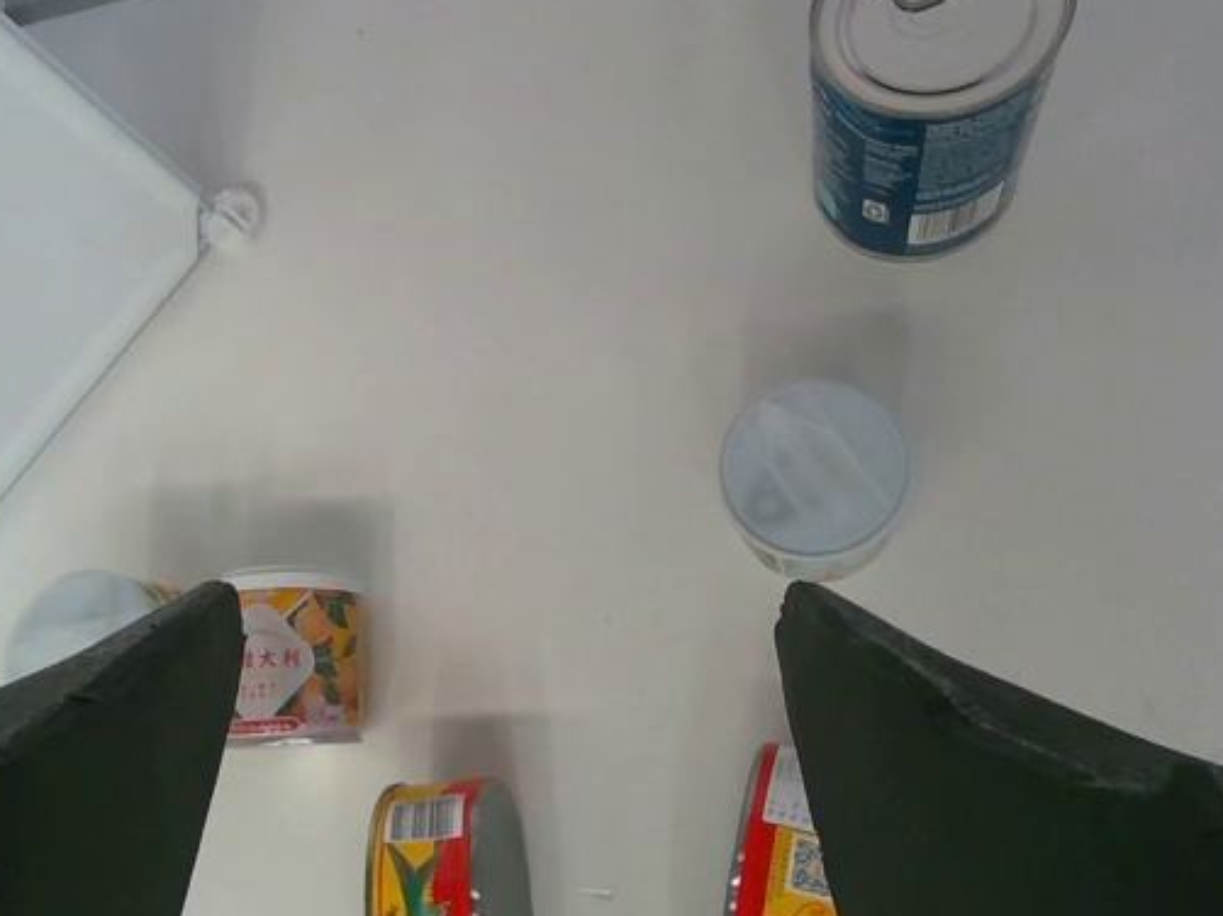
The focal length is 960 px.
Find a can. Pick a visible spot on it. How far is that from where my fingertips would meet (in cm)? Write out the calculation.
Where the fingertips would meet: pixel (507, 599), depth ~ 14.9 cm
Can: pixel (941, 15), depth ~ 33.0 cm
Ahead = object depth - fingertip depth = 33.0 - 14.9 = 18.1 cm
Right of the fingertips ~ 15.0 cm
Down from the fingertips ~ -18.4 cm
Straight-line distance = sqrt(ahead**2 + right**2 + down**2) = sqrt(18.1**2 + 15.0**2 + (-18.4)**2) = 29.9 cm
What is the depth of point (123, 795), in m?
0.105
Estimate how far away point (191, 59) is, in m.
0.582
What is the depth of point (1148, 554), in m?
0.364
